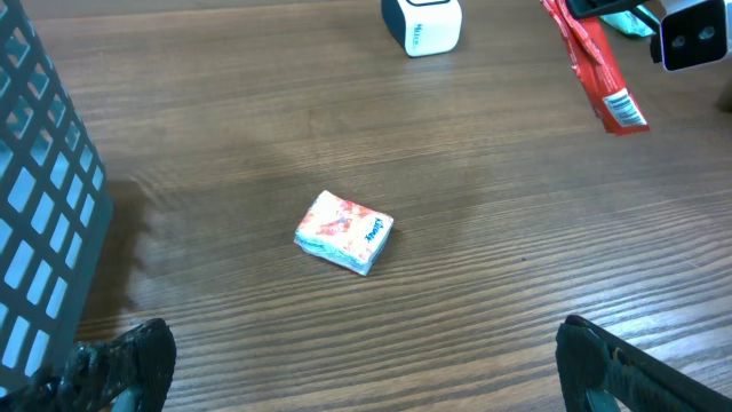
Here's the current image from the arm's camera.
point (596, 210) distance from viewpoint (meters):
0.384
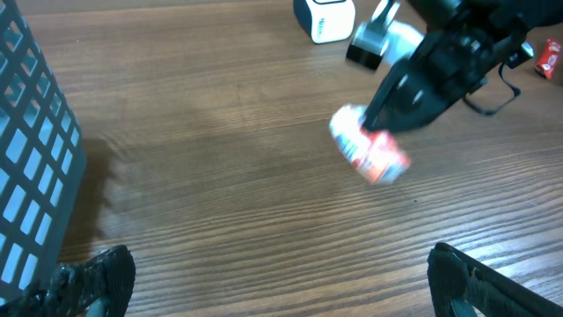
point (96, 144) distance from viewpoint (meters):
0.362
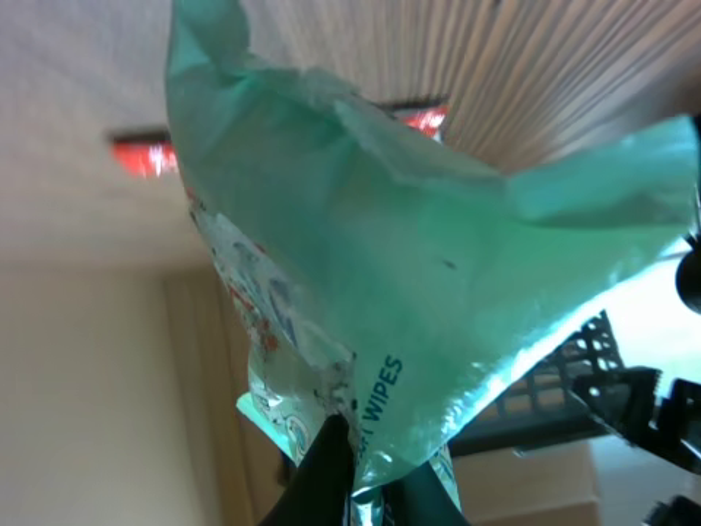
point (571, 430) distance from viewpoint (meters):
0.464
